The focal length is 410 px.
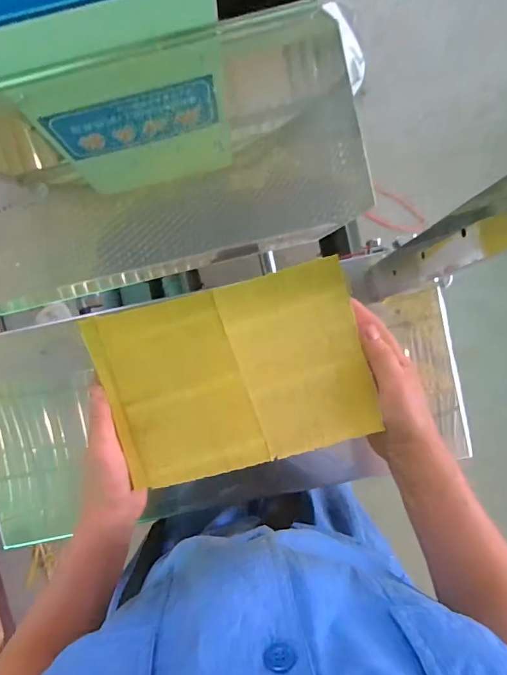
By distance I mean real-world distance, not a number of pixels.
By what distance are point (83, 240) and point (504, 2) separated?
4.177 feet

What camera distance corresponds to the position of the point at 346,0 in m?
1.290

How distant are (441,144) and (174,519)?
3.794 feet

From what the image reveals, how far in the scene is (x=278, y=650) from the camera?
0.204 m

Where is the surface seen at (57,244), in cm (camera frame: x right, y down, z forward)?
(-50.9, -23.5, 107.6)

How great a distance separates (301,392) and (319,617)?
17.6 cm

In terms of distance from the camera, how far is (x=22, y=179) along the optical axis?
96.5cm

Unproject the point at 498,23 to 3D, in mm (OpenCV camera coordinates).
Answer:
(635, -808, 1187)

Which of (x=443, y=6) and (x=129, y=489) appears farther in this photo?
(x=443, y=6)

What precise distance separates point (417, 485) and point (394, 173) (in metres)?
1.085

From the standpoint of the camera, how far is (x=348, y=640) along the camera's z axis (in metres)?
0.216

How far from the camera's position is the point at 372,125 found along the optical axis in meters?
1.241

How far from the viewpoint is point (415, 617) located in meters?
0.238

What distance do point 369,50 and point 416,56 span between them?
0.130 meters

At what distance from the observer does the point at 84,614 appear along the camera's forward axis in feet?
1.056

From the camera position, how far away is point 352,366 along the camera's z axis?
367mm

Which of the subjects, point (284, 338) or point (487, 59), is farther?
point (487, 59)

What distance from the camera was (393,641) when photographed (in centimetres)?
22.0

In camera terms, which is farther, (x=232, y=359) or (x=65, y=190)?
(x=65, y=190)

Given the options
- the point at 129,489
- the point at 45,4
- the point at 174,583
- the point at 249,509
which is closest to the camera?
the point at 174,583

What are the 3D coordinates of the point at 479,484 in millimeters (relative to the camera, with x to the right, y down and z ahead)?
(907, 601, 1665)

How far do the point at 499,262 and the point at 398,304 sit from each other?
115.7 centimetres

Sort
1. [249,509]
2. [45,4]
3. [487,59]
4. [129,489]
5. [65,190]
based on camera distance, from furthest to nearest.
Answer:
1. [487,59]
2. [65,190]
3. [249,509]
4. [45,4]
5. [129,489]
